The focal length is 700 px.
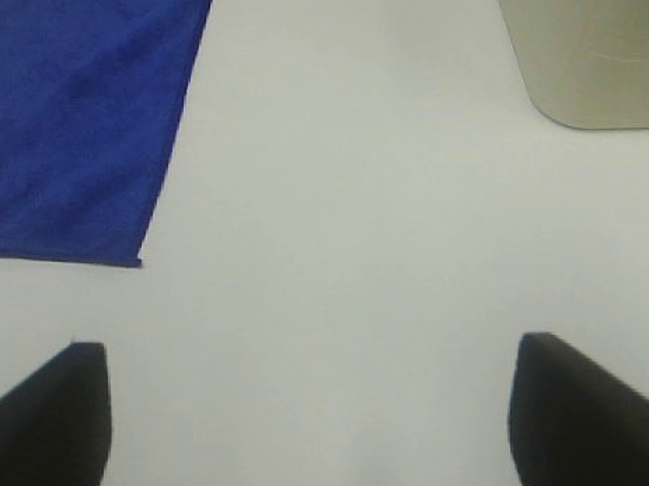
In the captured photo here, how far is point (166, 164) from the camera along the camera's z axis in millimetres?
413

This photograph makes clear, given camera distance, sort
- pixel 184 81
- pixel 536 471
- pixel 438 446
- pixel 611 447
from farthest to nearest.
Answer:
pixel 184 81, pixel 438 446, pixel 536 471, pixel 611 447

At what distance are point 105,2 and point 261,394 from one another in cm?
30.3

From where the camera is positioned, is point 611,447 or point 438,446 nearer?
point 611,447

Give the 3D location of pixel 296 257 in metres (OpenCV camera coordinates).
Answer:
(-0.015, 0.008, 0.385)

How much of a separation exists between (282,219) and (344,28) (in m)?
0.160

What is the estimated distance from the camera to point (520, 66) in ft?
1.475

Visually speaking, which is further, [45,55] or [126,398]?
[45,55]

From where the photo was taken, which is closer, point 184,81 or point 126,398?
point 126,398

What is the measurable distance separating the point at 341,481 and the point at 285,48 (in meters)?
0.279

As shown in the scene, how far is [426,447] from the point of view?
0.336 m

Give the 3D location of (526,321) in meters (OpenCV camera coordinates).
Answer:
(0.104, 0.040, 0.369)

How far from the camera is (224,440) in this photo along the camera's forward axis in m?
0.335

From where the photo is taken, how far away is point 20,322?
36.2 cm

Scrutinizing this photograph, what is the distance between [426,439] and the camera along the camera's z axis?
337mm

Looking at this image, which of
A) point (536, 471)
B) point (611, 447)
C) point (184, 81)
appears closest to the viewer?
point (611, 447)

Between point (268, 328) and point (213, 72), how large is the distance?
18.5 centimetres

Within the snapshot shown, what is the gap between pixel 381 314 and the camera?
0.369m

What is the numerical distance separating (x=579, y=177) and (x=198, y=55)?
253 millimetres

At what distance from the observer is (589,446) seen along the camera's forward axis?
96 millimetres

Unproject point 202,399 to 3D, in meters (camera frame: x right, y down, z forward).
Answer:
(-0.059, 0.076, 0.344)

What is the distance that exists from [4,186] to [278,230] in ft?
0.526

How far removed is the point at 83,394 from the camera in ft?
0.347
